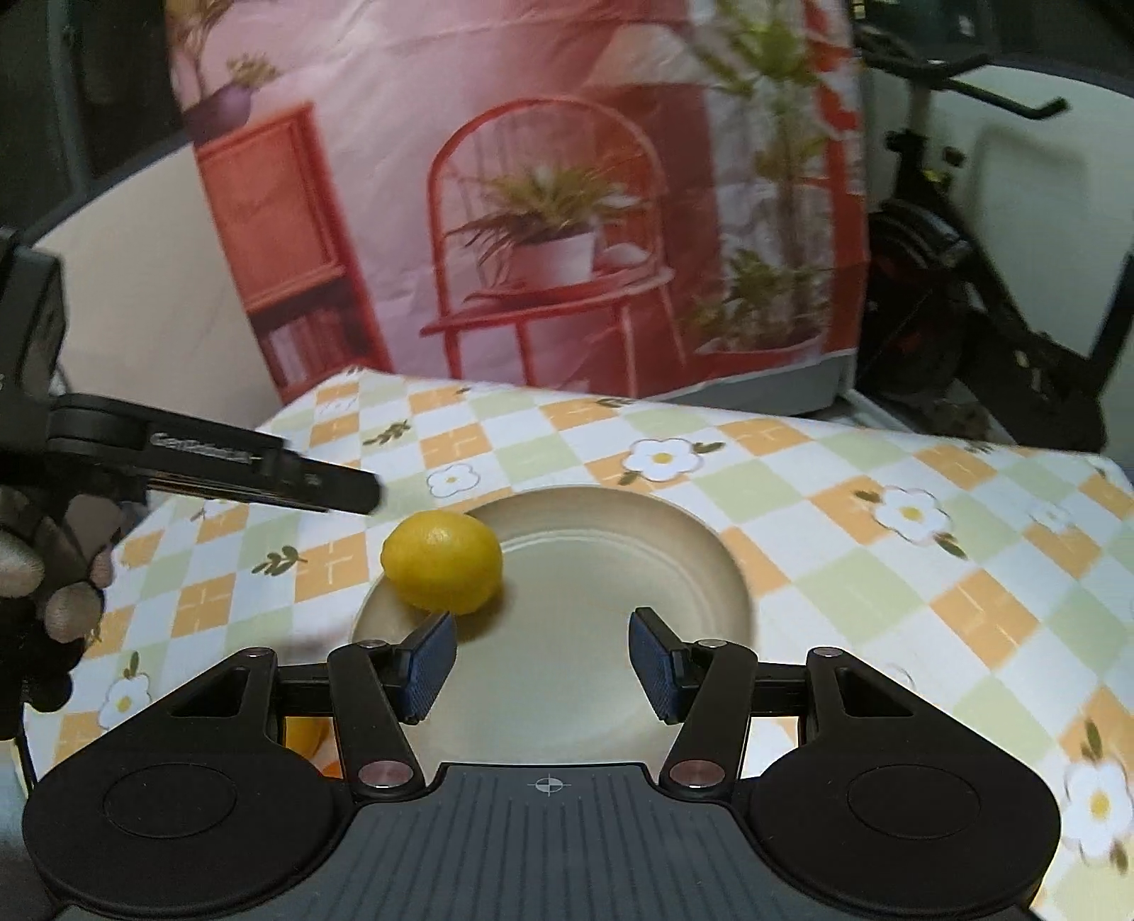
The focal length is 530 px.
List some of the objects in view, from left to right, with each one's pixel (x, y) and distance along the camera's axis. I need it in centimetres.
yellow lemon: [438, 560], 25.5 cm
beige round plate: [543, 674], 24.3 cm

